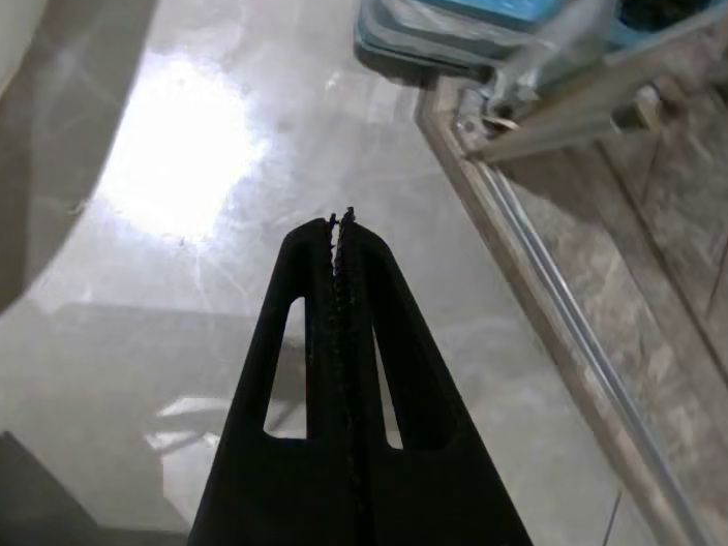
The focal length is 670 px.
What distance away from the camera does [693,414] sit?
59.8 cm

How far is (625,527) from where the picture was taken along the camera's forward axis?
24.99 inches

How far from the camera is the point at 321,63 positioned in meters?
0.56

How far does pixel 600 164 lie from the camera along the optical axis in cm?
57.9

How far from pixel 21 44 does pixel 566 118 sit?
422mm

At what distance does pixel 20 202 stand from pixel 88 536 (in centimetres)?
29.8

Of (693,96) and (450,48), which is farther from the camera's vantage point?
(450,48)

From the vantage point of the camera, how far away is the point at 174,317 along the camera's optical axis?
21.83 inches

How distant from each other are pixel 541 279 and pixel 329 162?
0.20 m

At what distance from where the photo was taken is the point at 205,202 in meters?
0.55

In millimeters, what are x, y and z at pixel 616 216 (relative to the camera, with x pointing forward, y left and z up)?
(576, -202, 46)

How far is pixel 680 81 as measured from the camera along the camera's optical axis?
30.6 centimetres

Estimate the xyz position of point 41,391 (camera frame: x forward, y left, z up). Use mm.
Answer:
(536, 279, -102)

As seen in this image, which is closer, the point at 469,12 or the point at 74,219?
the point at 469,12

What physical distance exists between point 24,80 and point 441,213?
14.57 inches

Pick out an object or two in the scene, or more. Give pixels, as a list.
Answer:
- glass door track [582,337]

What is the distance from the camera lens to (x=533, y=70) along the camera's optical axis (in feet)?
1.45

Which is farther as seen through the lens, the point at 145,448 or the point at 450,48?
the point at 145,448
